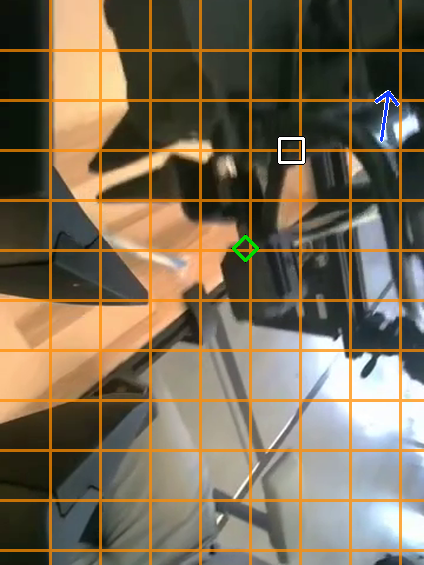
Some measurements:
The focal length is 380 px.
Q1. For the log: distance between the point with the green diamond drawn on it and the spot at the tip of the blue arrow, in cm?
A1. 7.4 cm.

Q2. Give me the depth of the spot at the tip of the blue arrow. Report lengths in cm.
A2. 14.0 cm.

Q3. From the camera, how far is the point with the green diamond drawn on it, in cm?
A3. 16.0 cm.

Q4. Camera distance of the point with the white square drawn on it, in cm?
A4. 15.5 cm.

